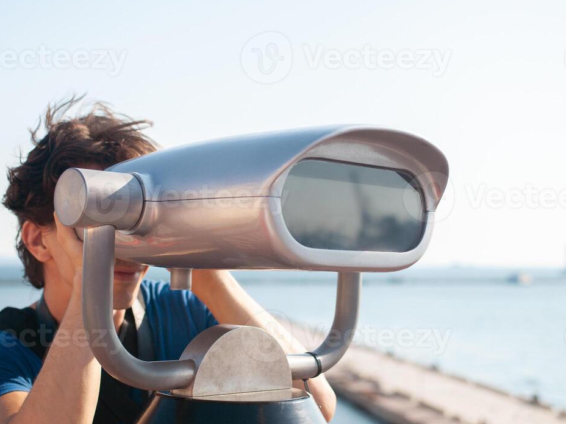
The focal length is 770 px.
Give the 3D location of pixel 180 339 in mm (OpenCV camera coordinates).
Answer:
(-188, 234, 1428)

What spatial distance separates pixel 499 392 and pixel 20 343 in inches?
984

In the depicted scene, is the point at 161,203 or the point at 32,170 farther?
the point at 32,170

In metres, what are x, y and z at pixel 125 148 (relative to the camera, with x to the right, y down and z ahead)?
(-0.24, -0.10, 1.19)

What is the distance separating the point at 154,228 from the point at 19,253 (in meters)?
1.03

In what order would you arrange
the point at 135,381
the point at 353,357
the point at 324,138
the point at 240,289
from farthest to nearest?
the point at 353,357, the point at 240,289, the point at 135,381, the point at 324,138

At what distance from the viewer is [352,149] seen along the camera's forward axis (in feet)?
2.15

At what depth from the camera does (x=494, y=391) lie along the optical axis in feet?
81.4

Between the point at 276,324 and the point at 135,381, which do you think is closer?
the point at 135,381

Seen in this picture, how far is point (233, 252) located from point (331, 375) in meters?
28.5

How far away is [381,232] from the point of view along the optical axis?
675 mm

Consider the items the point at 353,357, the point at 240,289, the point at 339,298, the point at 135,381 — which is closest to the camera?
the point at 135,381

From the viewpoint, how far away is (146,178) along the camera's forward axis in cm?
72

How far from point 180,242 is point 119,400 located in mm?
560

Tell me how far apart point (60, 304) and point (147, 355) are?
0.62 ft

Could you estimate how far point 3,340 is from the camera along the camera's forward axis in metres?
1.27

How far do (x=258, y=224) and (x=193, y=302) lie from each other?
0.94 m

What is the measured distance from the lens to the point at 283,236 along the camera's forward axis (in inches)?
23.7

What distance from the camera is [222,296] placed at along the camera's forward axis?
46.6 inches

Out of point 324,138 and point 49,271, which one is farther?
point 49,271

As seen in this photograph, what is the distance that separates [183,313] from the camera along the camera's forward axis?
148 cm

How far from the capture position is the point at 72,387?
0.96 m

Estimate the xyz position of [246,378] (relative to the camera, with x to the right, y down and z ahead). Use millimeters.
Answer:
(-36, 162, 750)
